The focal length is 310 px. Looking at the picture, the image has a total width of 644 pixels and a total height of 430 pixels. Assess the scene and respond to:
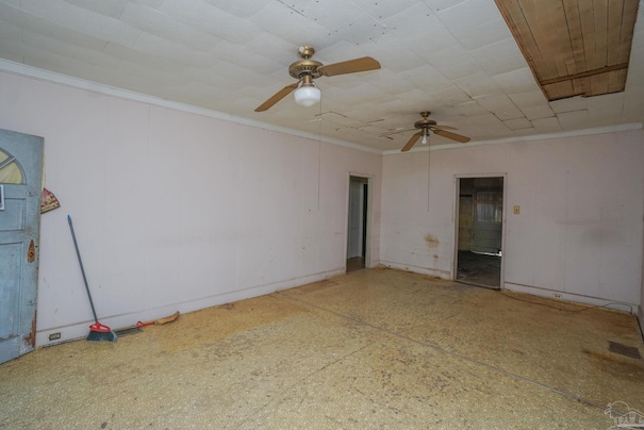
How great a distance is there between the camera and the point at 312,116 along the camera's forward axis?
4.19 metres

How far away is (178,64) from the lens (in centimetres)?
267

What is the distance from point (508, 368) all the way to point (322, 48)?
122 inches

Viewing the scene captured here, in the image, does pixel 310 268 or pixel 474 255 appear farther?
pixel 474 255

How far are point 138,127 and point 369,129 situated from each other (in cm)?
315

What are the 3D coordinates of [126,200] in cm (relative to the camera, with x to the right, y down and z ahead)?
(-216, -16, 343)

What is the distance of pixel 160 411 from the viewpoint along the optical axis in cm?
211

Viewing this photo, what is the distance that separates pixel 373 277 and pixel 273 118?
11.4ft

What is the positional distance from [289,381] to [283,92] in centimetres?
232

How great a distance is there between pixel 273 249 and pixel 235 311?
3.81 feet

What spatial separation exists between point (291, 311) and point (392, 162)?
13.4ft

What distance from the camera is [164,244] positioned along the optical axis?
374cm

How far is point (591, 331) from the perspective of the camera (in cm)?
358

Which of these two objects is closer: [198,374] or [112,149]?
[198,374]

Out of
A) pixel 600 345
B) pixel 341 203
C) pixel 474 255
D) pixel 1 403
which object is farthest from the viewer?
pixel 474 255

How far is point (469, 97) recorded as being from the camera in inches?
130

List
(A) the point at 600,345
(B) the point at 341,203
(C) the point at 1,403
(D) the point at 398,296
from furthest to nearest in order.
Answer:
(B) the point at 341,203
(D) the point at 398,296
(A) the point at 600,345
(C) the point at 1,403

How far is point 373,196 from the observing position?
265 inches

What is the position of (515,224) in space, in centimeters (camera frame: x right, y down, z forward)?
(326, 15, 519)

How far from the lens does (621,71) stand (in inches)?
102

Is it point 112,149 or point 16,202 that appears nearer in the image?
point 16,202

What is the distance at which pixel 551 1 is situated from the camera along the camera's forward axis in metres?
1.74

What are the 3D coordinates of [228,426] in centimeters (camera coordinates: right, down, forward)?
(-59, 134, 199)
